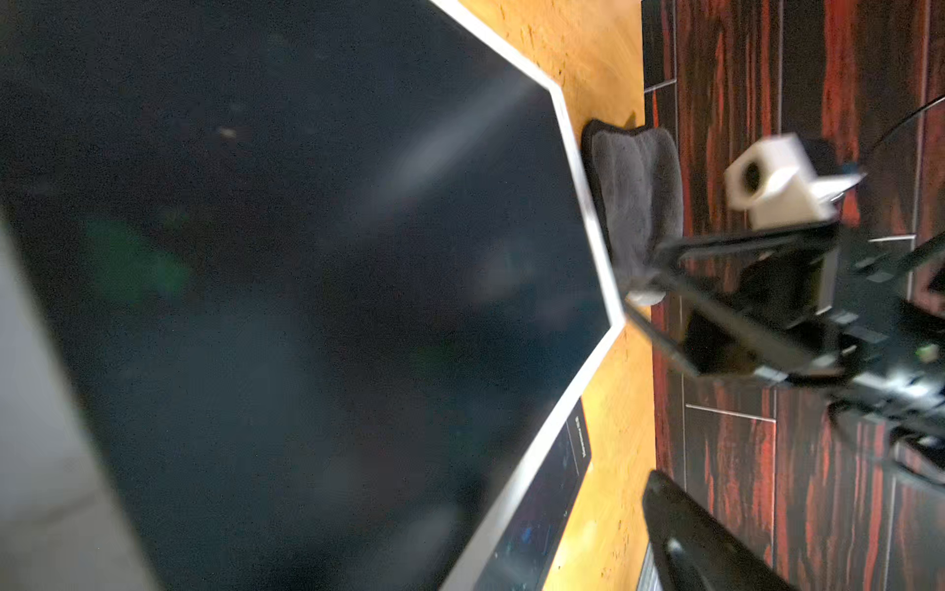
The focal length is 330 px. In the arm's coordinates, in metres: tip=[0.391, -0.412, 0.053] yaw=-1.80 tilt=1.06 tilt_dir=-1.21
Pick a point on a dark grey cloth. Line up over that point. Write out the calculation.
Dark grey cloth: at (636, 204)
Where the gripper would land: (428, 466)
Gap right in the image ≈ 0.257 m
Gap up in the image ≈ 0.141 m
Image right, in the arm's axes = (cos(yaw), sin(yaw)) = (cos(-1.80), sin(-1.80)) = (-0.227, -0.974)
Image up, in the arm's axes = (-sin(yaw), cos(yaw)) = (0.974, -0.227)
Move = gap right × image right + gap up × image up = 0.257 × (-0.227, -0.974) + 0.141 × (0.974, -0.227) = (0.079, -0.282) m
Target = tip + move = (0.391, -0.412) + (0.079, -0.282) = (0.470, -0.694) m
Length of the move = √(0.079² + (-0.282)²) = 0.293 m
Lined up already (within 0.02 m)? 0.293 ≥ 0.02, so no
